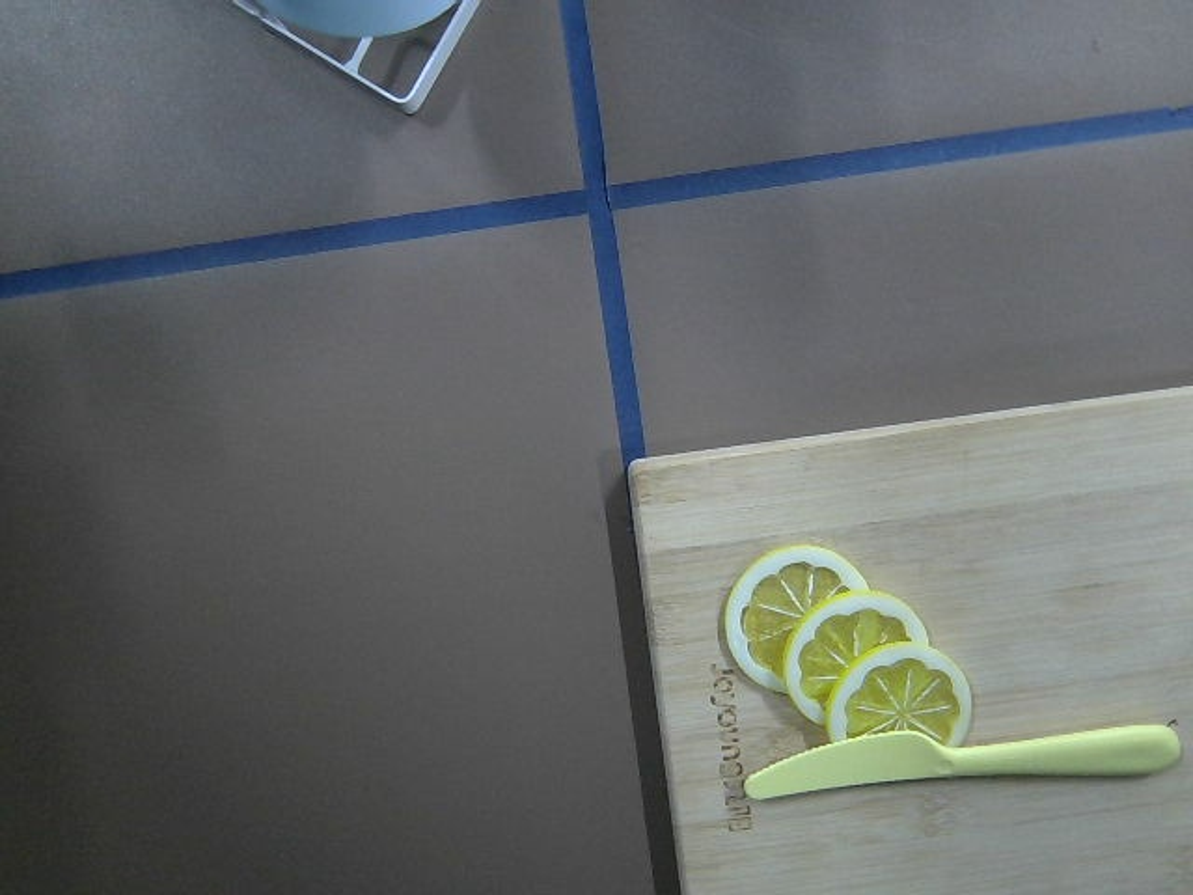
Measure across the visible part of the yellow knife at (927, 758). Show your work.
True size ≈ 16.8 cm
Endpoints: (764, 769), (1178, 742)
Size in pixels = √((1178 − 764)² + (769 − 742)²) = 415 px
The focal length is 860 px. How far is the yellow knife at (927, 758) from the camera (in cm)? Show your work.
Distance from the camera = focal length × true size ÷ size in pixels = 860 × 16.8 ÷ 415 = 34.8 cm
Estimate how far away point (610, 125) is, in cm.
35.3
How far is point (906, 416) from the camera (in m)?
0.359
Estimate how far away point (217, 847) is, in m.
0.367
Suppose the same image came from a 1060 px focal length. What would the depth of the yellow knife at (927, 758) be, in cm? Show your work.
Distance from the camera = focal length × true size ÷ size in pixels = 1060 × 16.8 ÷ 415 = 42.9 cm
